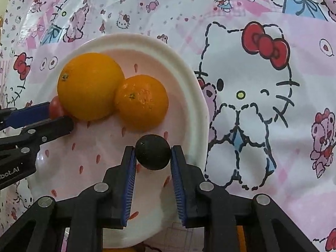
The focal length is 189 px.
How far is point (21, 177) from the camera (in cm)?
9.7
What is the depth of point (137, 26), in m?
0.191
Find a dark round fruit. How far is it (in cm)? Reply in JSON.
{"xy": [153, 151], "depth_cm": 10.9}
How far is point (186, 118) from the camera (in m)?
0.135
